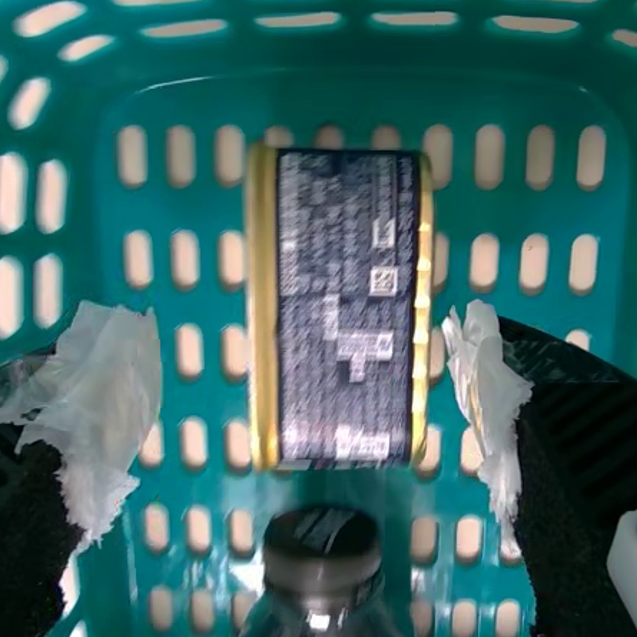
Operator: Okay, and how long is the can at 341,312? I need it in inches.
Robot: roughly 3.5 in
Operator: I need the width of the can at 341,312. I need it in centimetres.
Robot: roughly 5.1 cm
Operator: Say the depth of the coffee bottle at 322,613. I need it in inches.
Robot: roughly 6.8 in
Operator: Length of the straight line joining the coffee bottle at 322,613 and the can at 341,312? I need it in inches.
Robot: roughly 3.7 in
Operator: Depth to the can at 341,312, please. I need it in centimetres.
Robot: roughly 15.5 cm
